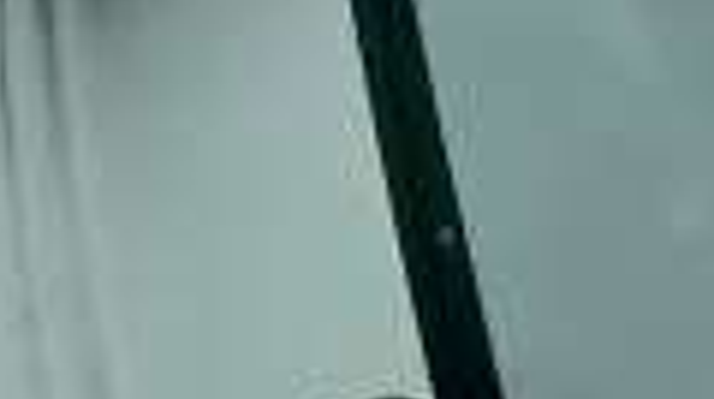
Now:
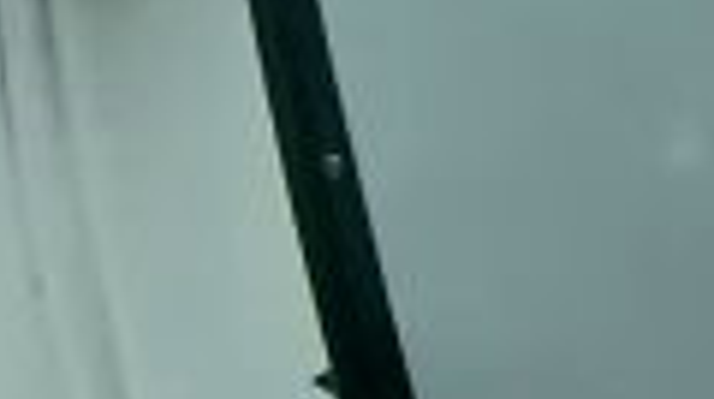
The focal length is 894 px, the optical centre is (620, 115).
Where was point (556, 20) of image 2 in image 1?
[649, 117]
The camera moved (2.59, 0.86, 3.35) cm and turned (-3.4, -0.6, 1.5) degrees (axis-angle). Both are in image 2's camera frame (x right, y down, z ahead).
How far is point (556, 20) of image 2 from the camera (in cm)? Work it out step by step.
Same point in image 1: (649, 117)
Lens distortion: small
Corrected for the turn = (649, 117) rotated by (3.4, 0.6, -1.5) degrees = (658, 63)
Shift in x = 658 − 556 = 102 px
Pixels from centre = 658 − 620 = 38 px
Depth = (focal length × move right − pixels from centre × move ahead) ÷ shift = (894 × 2.59 − 38 × 3.35) ÷ 102 = (2315.46 − 127.3) ÷ 102 = 2188.16 ÷ 102 = 21.5 cm
